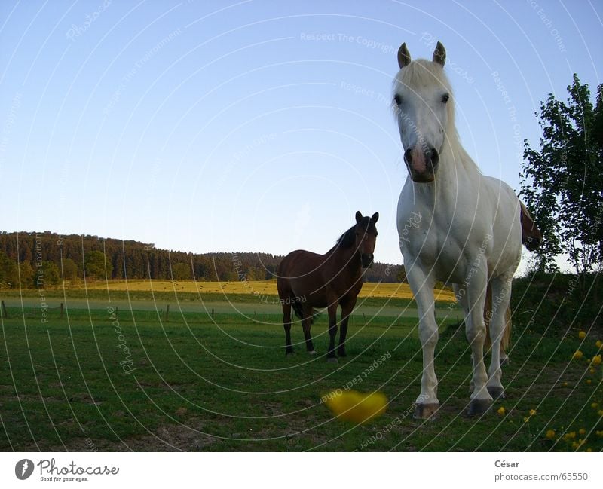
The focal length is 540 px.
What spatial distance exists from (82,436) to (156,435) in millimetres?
682

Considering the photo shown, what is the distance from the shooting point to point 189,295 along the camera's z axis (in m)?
41.5

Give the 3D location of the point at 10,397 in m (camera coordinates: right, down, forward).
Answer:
(-3.73, 1.96, 6.96)

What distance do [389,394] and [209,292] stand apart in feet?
109

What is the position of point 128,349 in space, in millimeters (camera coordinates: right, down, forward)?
(-4113, 2509, 12938)

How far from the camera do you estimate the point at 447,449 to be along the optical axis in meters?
4.73

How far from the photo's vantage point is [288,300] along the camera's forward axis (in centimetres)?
1347

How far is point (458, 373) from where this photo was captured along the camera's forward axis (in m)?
8.77

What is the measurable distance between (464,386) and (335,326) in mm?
4043

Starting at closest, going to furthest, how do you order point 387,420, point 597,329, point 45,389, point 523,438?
point 523,438 → point 387,420 → point 45,389 → point 597,329

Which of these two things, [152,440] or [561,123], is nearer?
[152,440]

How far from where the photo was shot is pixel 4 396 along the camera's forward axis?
6992 mm

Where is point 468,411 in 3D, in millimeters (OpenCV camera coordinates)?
(1797, 1793, 5855)

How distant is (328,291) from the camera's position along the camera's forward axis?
38.1 ft

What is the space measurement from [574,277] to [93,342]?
41.3ft

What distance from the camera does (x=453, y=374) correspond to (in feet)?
28.3

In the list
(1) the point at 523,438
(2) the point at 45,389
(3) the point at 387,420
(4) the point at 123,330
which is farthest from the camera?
(4) the point at 123,330

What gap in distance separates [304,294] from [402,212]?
6723 millimetres

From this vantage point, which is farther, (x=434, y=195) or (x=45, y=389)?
(x=45, y=389)

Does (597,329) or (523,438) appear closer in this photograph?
(523,438)

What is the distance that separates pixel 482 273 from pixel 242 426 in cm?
303

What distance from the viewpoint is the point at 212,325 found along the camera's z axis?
23797 millimetres

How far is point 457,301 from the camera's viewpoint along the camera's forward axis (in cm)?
755
